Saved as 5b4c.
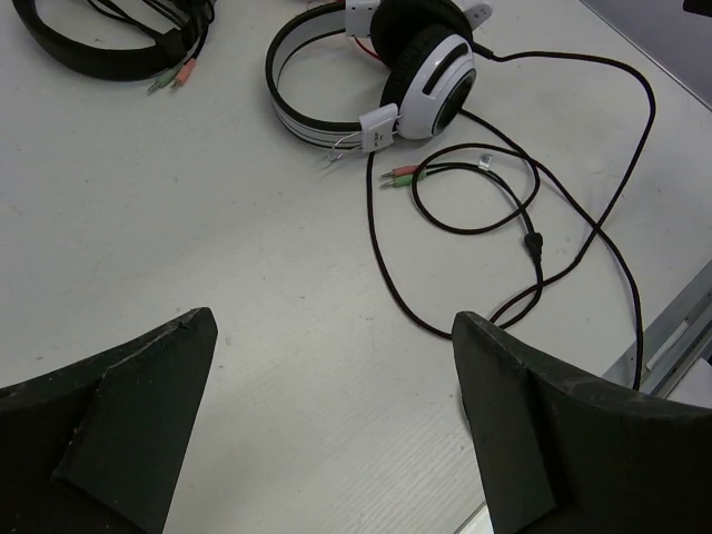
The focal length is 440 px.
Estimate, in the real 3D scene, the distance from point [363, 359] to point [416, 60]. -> 24.7 centimeters
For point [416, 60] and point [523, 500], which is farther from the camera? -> point [416, 60]
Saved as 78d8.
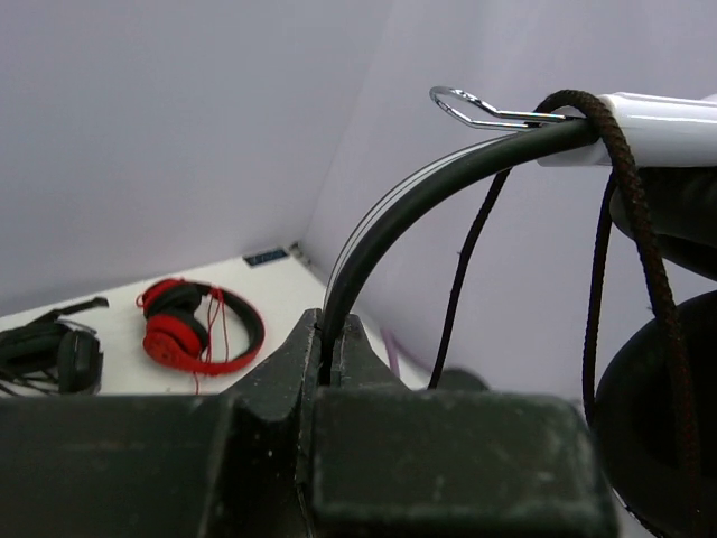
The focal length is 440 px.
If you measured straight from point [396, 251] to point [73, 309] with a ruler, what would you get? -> 55.3 centimeters
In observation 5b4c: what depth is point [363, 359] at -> 33.7 centimeters
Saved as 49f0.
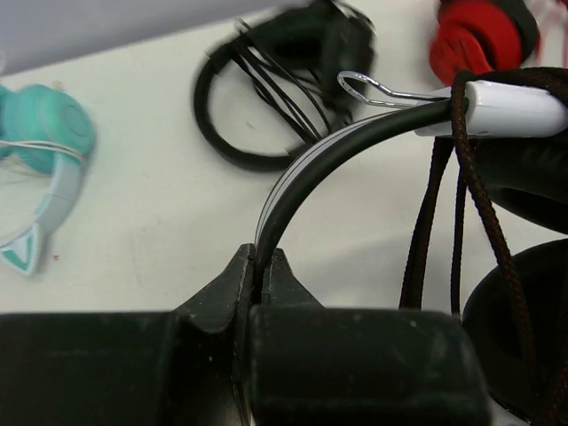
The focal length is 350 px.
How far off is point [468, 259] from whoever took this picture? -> 30.0 centimeters
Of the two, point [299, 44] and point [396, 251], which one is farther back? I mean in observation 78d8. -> point [396, 251]
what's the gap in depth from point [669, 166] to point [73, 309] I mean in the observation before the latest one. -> 45.2 centimeters
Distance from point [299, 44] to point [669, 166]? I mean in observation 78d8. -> 66.4 centimeters
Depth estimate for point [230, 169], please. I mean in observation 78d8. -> 74.0 centimeters
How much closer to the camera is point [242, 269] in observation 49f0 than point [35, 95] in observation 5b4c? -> 26.7 centimeters
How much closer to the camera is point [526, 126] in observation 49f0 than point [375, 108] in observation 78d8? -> 70.8 centimeters
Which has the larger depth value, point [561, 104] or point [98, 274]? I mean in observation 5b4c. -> point [561, 104]
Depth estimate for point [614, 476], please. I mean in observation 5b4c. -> 6.0 centimeters
